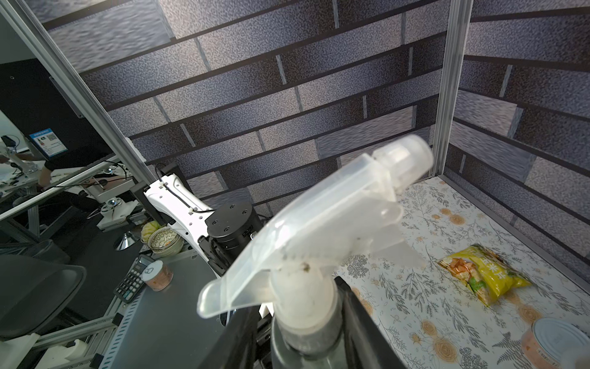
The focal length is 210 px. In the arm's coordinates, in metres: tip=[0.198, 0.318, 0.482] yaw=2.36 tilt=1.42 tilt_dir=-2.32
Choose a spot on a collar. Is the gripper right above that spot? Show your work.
Collar: at (303, 300)
Spot straight below the gripper: (299, 304)
Error right in the image ≈ 0.006 m
Error up in the image ≈ -0.009 m
Image right, in the arm's axes = (cos(yaw), sin(yaw)) = (cos(2.36), sin(2.36)) = (-0.710, 0.704)
Image up, in the arm's axes = (-sin(yaw), cos(yaw)) = (-0.704, -0.710)
Move = error right · image right + error up · image up = 0.006 · (-0.710, 0.704) + (-0.009) · (-0.704, -0.710) = (0.002, 0.011) m
New position = tip + move = (0.198, 0.318) + (0.002, 0.011) = (0.200, 0.329) m
Distance to move = √(0.002² + 0.011²) = 0.011 m
Lined up (within 0.02 m)? 0.011 < 0.02, so yes
